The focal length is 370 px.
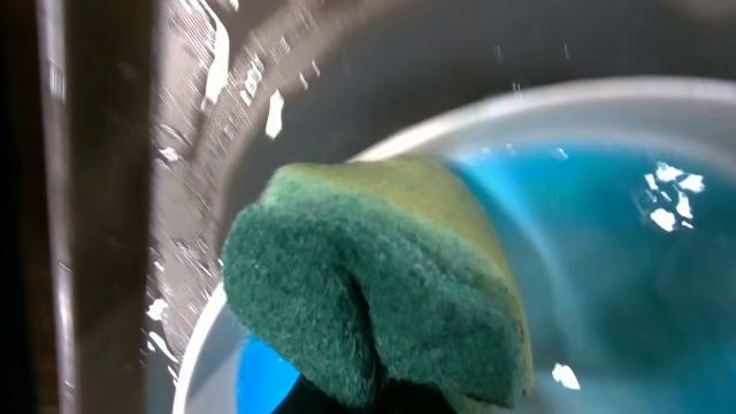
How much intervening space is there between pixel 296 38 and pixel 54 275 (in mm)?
93

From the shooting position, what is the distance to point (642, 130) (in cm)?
7.5

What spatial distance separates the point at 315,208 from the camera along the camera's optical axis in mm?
60

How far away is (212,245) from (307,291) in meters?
0.045

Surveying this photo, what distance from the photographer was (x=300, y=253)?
6.0cm

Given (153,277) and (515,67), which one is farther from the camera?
(153,277)

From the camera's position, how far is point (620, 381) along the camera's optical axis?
0.093m

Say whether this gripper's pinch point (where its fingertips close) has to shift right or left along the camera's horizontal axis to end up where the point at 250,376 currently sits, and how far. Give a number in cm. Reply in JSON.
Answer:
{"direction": "left", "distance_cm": 3.2}

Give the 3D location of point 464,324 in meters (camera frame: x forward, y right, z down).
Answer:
(0.063, 0.016, 0.020)

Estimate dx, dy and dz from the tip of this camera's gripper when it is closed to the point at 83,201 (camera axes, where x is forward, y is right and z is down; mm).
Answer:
(0, -73, -35)

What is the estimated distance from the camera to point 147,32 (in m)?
0.083

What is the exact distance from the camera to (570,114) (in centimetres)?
7.5

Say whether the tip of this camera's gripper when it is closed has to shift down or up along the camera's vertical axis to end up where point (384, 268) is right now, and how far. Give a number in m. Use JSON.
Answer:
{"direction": "up", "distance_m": 0.024}

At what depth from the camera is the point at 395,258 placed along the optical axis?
6.0 centimetres

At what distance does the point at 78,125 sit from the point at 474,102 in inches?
3.68

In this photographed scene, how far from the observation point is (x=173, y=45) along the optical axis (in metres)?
0.083

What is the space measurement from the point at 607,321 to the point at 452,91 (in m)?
0.066

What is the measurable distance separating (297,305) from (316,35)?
2.26 inches

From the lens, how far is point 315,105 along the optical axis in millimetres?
85

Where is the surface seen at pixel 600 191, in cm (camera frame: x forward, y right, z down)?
(7.9, 4.9, -0.4)

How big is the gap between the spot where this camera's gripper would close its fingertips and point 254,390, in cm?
3.7

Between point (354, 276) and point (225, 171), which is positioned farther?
point (225, 171)

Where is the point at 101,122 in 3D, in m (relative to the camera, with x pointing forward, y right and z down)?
(0.089, -0.065, -0.021)

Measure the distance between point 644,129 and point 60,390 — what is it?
17.1 centimetres

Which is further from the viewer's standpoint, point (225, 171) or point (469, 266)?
point (225, 171)
